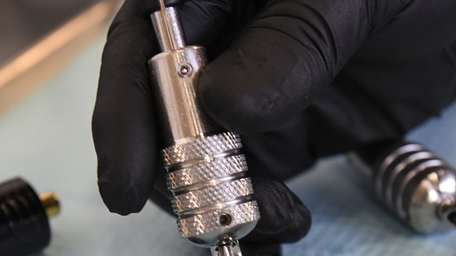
the silver ribbed grip at (211, 188) physical width = 1.0 in.
nearest to cam (the stainless steel tattoo grip at (425, 193)|the silver ribbed grip at (211, 188)) = The silver ribbed grip.
the stainless steel tattoo grip at (425, 193) to the silver ribbed grip at (211, 188) straight line = 3.6 in.
